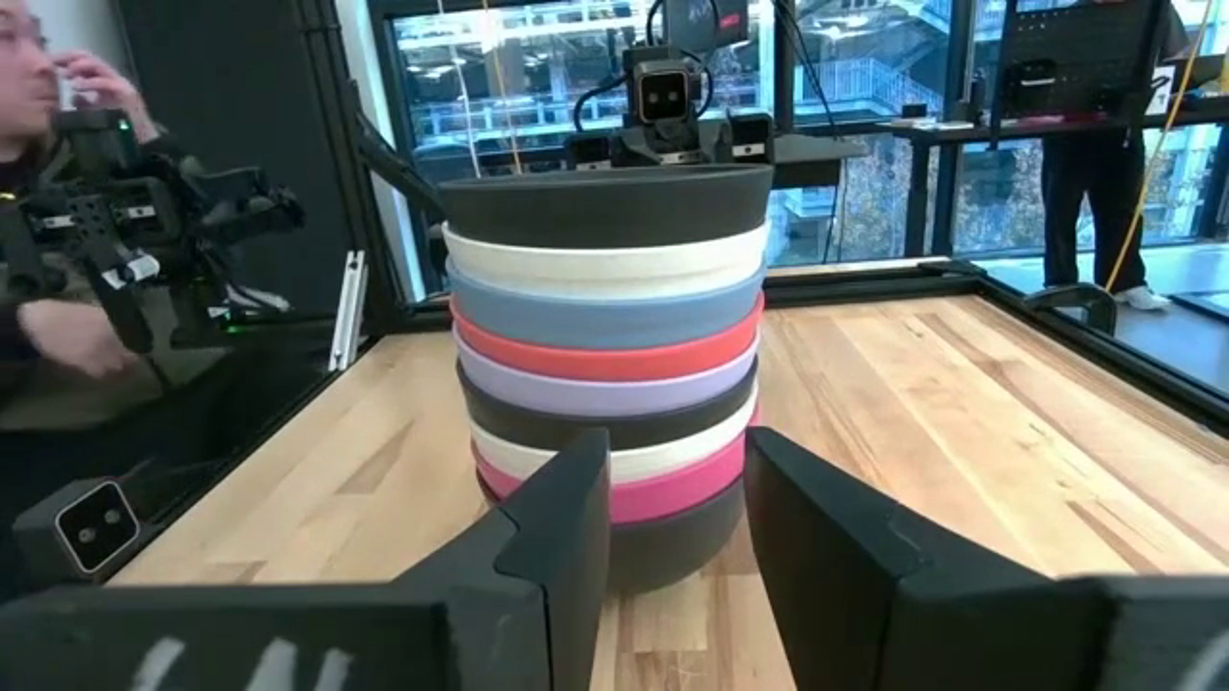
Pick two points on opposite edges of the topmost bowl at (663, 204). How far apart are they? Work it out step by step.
Physical size ≈ 12.9 cm
Opposite edges: (449, 219), (767, 199)
Size in pixels = sqrt((767 - 449)^2 + (219 - 199)^2) = 319 px
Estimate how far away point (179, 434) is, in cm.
57.7
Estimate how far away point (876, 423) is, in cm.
48.4
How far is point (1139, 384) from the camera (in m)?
0.502
